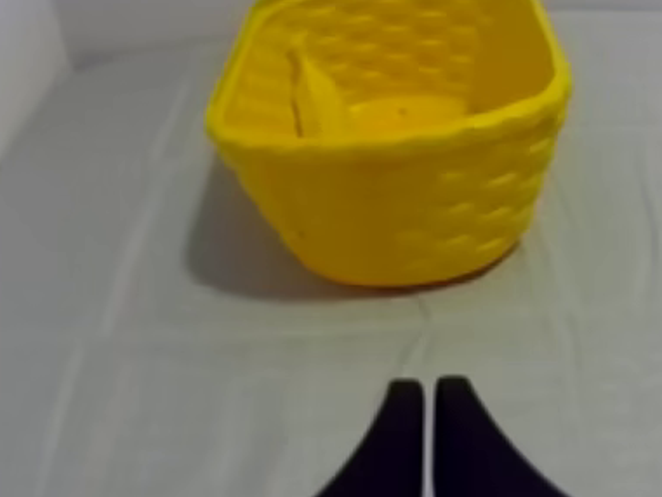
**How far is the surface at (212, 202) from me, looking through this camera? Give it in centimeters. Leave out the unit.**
49.5

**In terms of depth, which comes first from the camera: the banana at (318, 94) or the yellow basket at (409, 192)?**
yellow basket

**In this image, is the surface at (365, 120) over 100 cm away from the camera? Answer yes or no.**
No

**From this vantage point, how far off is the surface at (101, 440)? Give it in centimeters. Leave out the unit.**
35.0

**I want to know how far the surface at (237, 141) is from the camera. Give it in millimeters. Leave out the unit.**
331

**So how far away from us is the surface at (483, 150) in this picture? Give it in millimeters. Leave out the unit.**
316

